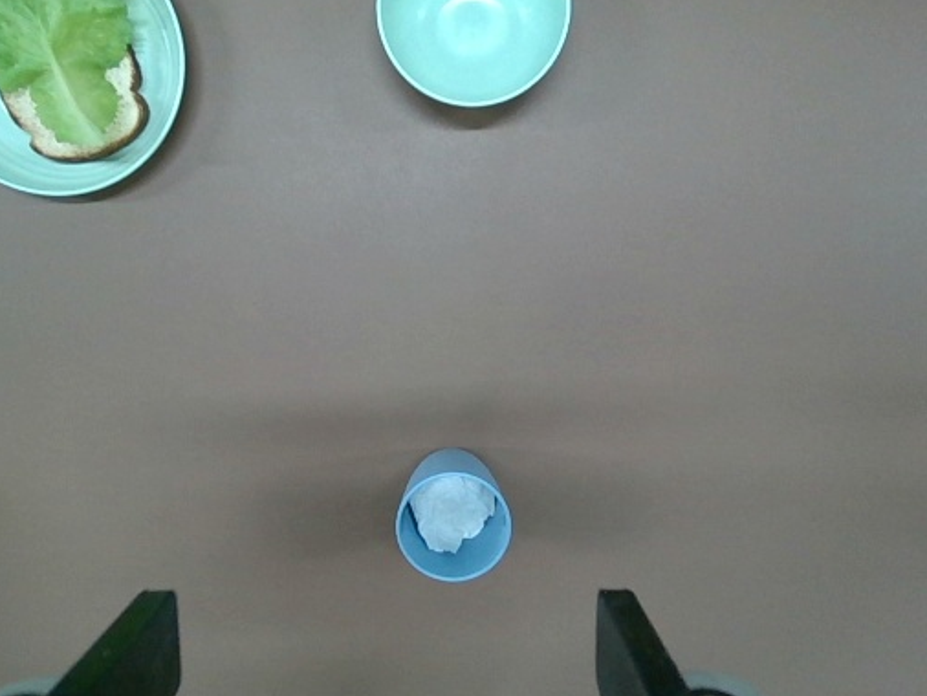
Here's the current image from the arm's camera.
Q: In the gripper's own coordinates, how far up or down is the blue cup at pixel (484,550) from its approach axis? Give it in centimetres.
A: 12.5 centimetres down
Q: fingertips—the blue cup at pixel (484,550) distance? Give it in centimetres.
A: 37.3 centimetres
